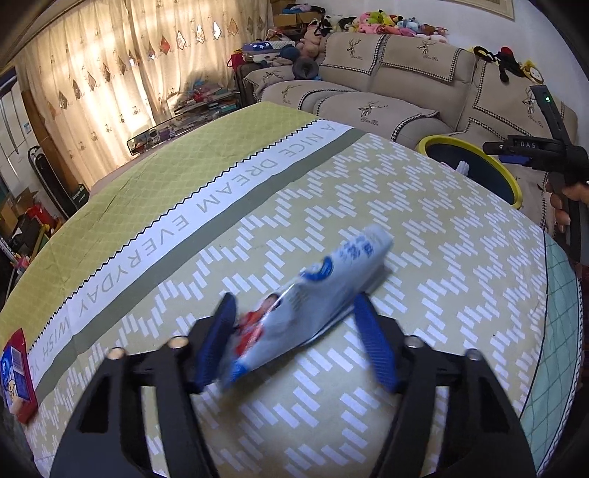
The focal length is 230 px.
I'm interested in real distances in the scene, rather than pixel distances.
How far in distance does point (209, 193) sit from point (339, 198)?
0.122 metres

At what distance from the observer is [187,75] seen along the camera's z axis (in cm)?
178.2

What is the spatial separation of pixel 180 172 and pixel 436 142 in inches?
18.11

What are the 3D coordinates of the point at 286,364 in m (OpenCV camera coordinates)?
(-0.003, 0.065, 0.108)

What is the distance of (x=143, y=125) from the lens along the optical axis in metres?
1.817

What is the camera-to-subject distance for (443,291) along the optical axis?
0.124 m

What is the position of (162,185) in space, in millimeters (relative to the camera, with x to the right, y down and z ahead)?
(-147, -65, 220)

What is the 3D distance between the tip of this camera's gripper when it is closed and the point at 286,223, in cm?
6.5

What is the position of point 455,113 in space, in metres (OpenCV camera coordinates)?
(0.974, -0.778, 0.927)

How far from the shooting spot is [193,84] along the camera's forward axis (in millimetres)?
1875

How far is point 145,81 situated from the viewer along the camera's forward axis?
1.545 m

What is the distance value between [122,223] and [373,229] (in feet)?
0.773

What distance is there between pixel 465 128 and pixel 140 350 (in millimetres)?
1550

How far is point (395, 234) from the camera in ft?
0.514

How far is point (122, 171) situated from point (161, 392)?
232.1cm

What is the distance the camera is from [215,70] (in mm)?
1897

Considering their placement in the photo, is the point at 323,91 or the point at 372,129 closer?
the point at 372,129

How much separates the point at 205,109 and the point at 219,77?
512 mm

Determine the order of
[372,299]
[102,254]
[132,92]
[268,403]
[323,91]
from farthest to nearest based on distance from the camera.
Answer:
[132,92]
[323,91]
[102,254]
[372,299]
[268,403]

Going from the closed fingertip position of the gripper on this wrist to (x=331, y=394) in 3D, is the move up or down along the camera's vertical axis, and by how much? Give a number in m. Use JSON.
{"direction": "down", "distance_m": 0.042}

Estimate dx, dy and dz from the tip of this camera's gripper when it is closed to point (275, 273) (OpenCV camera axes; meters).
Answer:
(-0.011, -0.015, 0.014)

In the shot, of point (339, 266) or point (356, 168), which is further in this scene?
point (356, 168)

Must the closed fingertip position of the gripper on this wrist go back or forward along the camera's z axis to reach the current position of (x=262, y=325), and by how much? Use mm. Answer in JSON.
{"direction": "back", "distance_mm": 38}

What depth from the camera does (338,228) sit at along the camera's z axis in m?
0.165

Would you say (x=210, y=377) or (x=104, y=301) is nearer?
(x=210, y=377)

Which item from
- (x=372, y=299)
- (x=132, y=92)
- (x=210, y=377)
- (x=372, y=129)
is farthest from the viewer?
(x=132, y=92)

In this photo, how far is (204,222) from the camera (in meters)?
0.181
